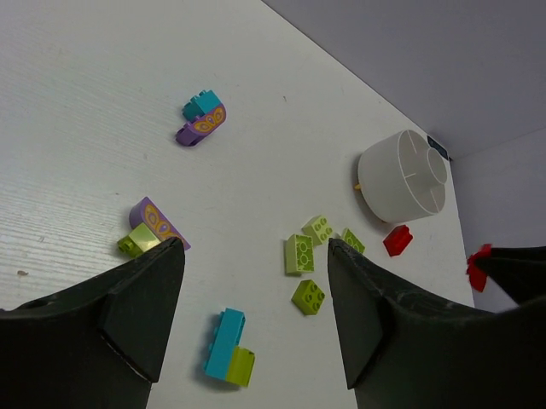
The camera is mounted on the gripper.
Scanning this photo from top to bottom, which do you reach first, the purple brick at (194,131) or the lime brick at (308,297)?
the purple brick
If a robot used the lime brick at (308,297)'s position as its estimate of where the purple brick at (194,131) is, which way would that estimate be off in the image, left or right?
right
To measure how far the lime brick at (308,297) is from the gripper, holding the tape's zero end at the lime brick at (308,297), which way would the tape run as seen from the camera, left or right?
left
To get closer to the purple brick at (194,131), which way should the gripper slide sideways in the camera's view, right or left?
left
